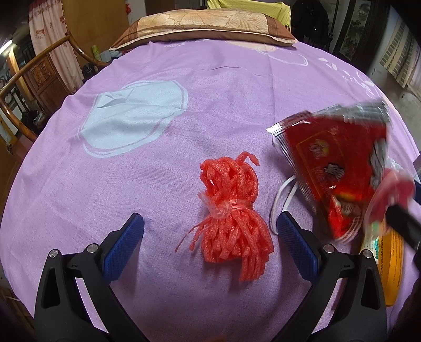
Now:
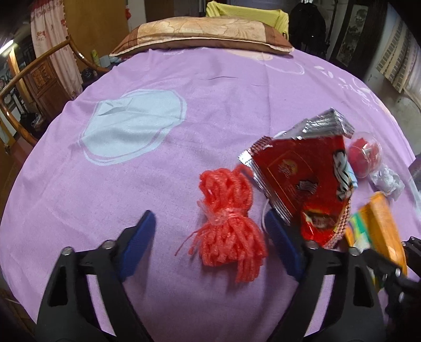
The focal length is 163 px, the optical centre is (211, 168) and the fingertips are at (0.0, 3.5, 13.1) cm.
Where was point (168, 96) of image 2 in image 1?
[169, 86]
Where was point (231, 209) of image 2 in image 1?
[235, 201]
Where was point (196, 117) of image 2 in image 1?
[198, 107]
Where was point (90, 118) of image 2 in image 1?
[90, 111]
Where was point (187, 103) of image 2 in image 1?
[188, 93]
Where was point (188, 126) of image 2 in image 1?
[189, 116]
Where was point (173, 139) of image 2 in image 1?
[174, 129]
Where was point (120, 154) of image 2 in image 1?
[119, 145]
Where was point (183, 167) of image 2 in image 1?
[185, 158]
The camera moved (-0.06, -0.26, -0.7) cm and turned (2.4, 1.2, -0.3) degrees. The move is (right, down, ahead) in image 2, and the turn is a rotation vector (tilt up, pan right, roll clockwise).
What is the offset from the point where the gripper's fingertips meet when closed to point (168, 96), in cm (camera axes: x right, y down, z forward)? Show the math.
Same point in image 1: (169, 86)
Lens distortion: too large to triangulate
Estimated depth ≈ 21.6 cm
Right of the camera ≈ -6.3 cm
Down from the camera ≈ -10.6 cm
From the fingertips = (right, down, depth) − fingertips = (-6.3, -10.6, 21.6) − (0.0, 3.5, 13.1) = (-6.3, -14.1, 8.5) cm
Would closing now pinch that exact spot? no
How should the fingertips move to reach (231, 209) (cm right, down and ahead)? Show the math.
Same point in image 1: (235, 201)
Lens distortion: small
With the camera's turn undone = (235, 201) rotated by (-2.4, -1.2, 0.3) degrees = (232, 208)
Disparity in x = 232 − 231 = 1 px, too small to triangulate
Estimated depth ≈ 9.2 cm
Right of the camera = (x − centre x) × depth / focal length = (231 − 211) × 9.2 / 163 = 1.1 cm
Down from the camera = (y − centre y) × depth / focal length = (209 − 168) × 9.2 / 163 = 2.3 cm
From the fingertips = (right, down, depth) − fingertips = (1.1, 2.3, 9.2) − (0.0, 3.5, 13.1) = (1.1, -1.2, -3.9) cm
Would closing now pinch that exact spot? no
